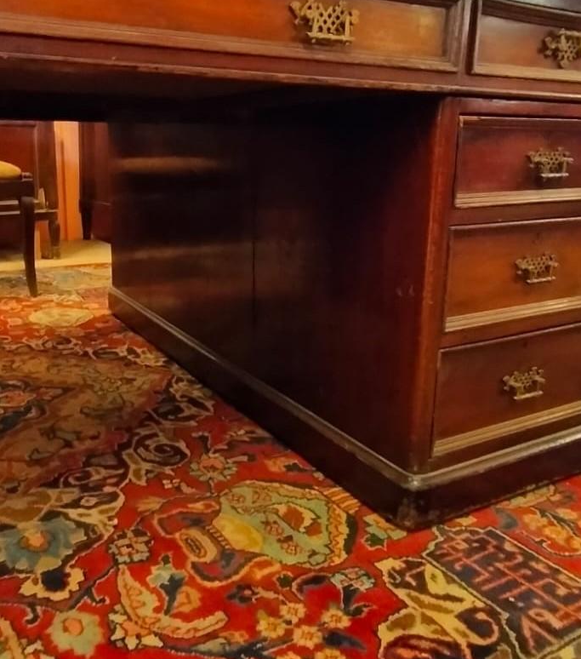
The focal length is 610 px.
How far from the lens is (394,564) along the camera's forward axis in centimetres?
95

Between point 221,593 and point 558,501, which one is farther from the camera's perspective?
point 558,501

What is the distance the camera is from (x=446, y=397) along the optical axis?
1.04 meters

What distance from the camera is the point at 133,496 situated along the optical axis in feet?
3.52

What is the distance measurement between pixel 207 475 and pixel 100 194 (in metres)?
3.09

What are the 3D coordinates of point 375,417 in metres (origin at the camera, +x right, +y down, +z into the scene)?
(0.14, 0.15, 1.08)

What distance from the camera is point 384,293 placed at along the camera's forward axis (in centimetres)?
103

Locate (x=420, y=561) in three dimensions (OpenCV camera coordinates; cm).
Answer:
(19, 34, 97)

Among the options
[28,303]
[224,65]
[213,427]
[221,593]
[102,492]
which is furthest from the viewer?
[28,303]

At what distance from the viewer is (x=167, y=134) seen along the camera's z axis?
1.64 meters

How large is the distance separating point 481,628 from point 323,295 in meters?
0.57

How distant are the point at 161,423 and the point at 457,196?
2.61 ft

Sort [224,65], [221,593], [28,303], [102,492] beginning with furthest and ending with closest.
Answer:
[28,303]
[102,492]
[221,593]
[224,65]

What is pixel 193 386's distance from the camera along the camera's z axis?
1590 mm

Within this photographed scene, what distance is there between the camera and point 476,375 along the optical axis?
108 cm

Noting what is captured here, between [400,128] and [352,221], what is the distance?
18 cm

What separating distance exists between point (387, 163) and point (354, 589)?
639 mm

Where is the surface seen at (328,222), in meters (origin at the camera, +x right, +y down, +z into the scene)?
(0.07, -0.20, 1.12)

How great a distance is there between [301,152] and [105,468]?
71cm

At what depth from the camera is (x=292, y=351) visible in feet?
4.14

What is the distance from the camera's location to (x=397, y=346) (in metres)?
1.03

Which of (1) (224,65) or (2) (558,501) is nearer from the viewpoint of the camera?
(1) (224,65)
